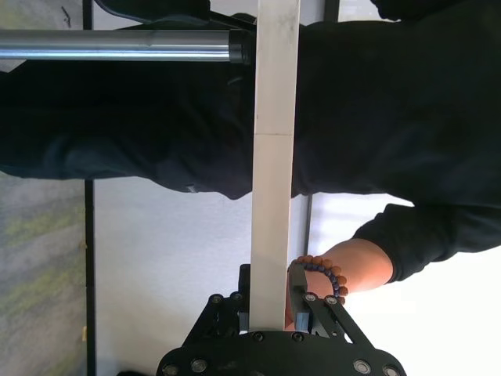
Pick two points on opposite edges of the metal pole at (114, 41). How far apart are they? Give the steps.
Actual size ≈ 2.7 cm
Edge pixels: (114, 59), (115, 30)
Size in the image = √((115 − 114)² + (59 − 30)²) = 29 px
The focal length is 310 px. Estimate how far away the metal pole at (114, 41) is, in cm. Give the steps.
Distance from the camera = focal length × actual size / size in the image = 310 × 2.7 / 29 = 28.9 cm
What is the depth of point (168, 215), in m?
1.37
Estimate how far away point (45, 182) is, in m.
1.16
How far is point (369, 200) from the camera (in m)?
1.24
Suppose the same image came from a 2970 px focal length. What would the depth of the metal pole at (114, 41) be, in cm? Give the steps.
Distance from the camera = focal length × actual size / size in the image = 2970 × 2.7 / 29 = 276.5 cm
